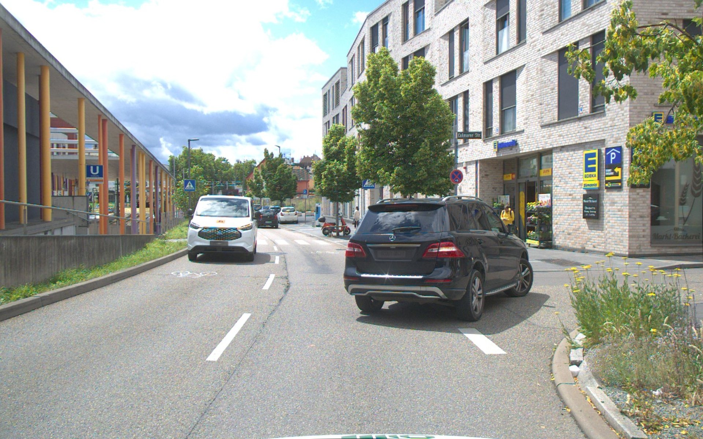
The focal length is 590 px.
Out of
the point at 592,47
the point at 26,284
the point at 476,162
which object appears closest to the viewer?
the point at 592,47

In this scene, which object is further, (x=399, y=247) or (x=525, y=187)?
(x=525, y=187)

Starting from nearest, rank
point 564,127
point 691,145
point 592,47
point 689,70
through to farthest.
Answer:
point 592,47, point 689,70, point 691,145, point 564,127

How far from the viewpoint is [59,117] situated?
102 feet

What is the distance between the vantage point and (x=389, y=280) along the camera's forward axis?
8104 millimetres

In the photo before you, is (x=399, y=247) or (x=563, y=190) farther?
(x=563, y=190)

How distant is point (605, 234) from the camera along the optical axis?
19.3 m

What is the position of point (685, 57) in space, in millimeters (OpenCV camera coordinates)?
(2366, -1091, 4256)

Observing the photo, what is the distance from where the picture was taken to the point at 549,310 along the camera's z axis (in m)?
9.61

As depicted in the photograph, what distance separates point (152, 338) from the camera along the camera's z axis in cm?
713

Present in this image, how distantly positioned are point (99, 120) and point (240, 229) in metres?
17.6

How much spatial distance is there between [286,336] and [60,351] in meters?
2.56

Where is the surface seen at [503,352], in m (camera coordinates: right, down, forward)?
(1.63, 1.45, 6.58)

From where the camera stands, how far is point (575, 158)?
2082 cm

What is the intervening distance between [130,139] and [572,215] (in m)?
30.6

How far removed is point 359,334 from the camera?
7.54 m

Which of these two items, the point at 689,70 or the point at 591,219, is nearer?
the point at 689,70

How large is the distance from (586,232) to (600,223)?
0.82 metres

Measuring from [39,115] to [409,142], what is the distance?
14.4 meters

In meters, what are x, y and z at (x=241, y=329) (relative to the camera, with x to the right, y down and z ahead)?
(-1.55, 1.46, 7.97)

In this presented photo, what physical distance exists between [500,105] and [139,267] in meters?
17.9

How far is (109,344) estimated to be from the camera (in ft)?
22.4

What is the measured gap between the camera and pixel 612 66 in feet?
13.3
